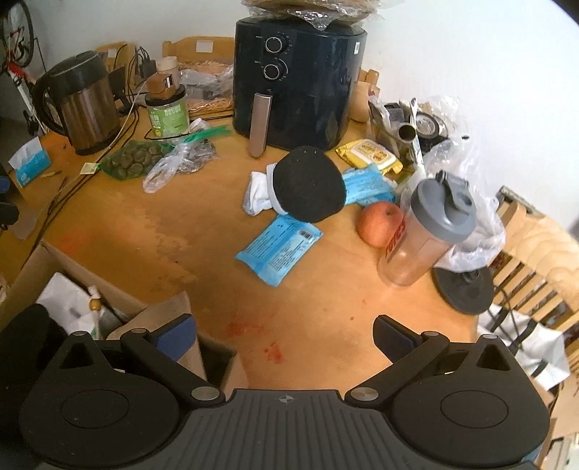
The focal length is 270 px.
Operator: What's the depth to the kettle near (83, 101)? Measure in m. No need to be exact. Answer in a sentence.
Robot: Measured from the camera, the kettle near (83, 101) is 0.42 m away.
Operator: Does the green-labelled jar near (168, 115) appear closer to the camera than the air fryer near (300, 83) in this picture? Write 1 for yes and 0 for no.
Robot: 0
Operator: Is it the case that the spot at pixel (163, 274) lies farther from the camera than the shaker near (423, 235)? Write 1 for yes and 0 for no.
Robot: 1
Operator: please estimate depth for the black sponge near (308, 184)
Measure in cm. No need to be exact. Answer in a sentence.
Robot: The estimated depth of the black sponge near (308, 184) from the camera is 40 cm.
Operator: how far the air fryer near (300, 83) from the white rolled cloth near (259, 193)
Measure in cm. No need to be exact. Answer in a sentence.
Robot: The 3D distance between the air fryer near (300, 83) and the white rolled cloth near (259, 193) comes to 21 cm.
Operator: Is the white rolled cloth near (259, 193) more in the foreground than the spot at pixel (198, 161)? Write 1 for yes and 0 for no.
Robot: 1
